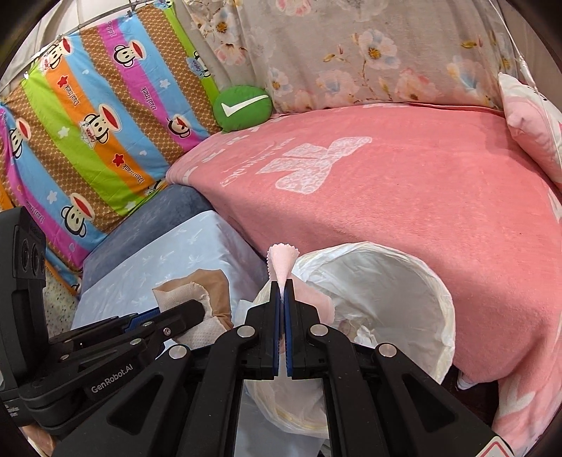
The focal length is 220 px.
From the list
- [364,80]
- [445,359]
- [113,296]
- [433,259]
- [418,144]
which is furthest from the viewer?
[364,80]

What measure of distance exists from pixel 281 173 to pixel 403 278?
335 millimetres

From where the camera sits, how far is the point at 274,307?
0.097 m

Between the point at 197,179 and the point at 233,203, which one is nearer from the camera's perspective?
the point at 233,203

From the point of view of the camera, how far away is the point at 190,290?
0.481ft

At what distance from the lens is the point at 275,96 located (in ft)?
3.348

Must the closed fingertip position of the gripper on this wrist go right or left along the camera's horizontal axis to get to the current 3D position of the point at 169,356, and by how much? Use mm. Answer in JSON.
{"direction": "left", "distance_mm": 41}

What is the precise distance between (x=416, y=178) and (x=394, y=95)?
23.04 inches

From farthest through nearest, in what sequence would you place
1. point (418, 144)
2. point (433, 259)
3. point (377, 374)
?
point (418, 144), point (433, 259), point (377, 374)

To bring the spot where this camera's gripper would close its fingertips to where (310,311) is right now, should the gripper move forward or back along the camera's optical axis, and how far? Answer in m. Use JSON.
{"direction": "back", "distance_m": 0.035}

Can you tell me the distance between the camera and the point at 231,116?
1.093 m

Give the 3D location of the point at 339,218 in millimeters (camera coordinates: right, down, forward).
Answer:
(85, -28, 319)

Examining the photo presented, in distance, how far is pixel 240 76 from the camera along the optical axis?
1.019 metres

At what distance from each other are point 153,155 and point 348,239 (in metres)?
1.091

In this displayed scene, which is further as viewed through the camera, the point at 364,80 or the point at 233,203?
the point at 364,80

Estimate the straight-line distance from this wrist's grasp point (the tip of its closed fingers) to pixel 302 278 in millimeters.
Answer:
173

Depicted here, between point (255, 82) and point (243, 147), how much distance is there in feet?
2.030

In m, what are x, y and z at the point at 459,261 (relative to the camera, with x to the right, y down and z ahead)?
(0.207, 0.029, 0.191)

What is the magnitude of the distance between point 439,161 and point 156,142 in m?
1.194

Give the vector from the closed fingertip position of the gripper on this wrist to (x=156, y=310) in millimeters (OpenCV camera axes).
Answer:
(-94, 19, 6)

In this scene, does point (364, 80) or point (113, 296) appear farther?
point (364, 80)

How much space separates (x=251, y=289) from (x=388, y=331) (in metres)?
0.274

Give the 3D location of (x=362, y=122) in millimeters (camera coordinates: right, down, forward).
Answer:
(250, -357, 582)

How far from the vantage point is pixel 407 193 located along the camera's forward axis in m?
0.298

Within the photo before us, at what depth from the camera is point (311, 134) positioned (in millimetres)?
639

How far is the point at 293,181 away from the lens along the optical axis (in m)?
0.430

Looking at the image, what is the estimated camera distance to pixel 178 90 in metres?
0.902
